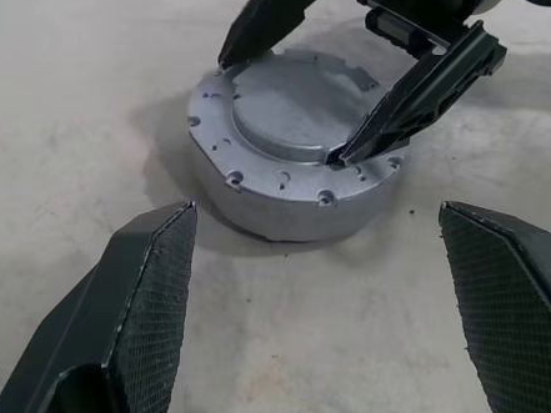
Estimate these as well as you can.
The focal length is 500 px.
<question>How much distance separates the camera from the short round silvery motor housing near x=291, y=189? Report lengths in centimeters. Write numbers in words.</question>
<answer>Eighteen centimetres.</answer>
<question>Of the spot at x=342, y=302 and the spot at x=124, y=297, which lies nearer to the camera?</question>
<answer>The spot at x=124, y=297.</answer>
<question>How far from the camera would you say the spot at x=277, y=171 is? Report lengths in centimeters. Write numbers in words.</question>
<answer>Eighteen centimetres.</answer>
